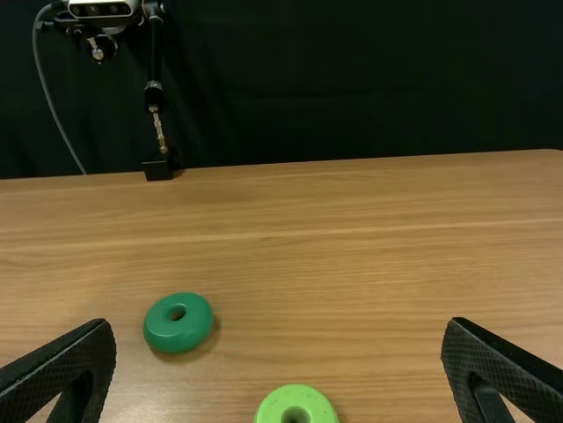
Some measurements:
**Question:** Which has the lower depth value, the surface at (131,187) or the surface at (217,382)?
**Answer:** That would be the surface at (217,382).

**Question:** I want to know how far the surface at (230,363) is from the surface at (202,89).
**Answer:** About 55.8 cm apart.

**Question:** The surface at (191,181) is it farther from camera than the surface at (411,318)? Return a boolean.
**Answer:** true

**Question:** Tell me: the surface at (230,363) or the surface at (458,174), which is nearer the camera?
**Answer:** It looks like the surface at (230,363) is nearer.

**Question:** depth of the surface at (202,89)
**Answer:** Its depth is about 67.7 cm.

